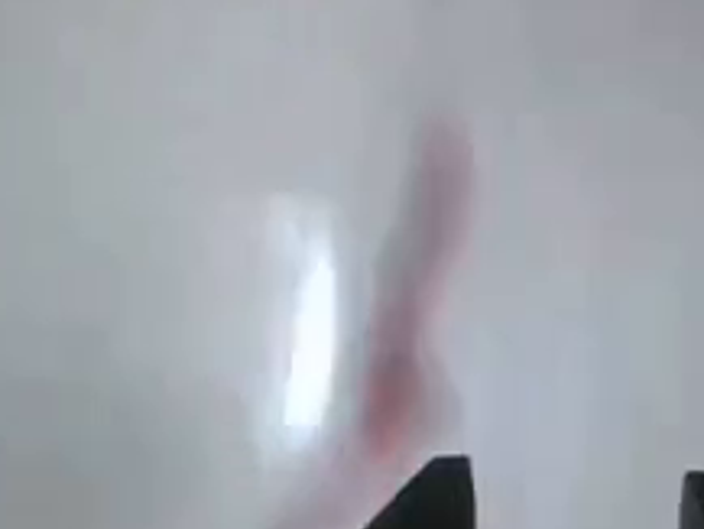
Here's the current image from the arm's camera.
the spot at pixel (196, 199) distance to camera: 305 mm
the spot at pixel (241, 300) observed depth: 304 mm
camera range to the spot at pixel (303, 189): 315 mm
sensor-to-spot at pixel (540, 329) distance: 330 mm
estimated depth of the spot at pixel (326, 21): 326 mm
